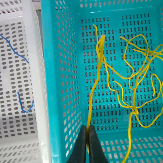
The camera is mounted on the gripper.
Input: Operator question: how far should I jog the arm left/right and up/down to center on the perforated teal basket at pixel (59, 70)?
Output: left 3.7 centimeters and up 3.9 centimeters
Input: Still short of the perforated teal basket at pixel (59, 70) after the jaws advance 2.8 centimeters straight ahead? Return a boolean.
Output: true
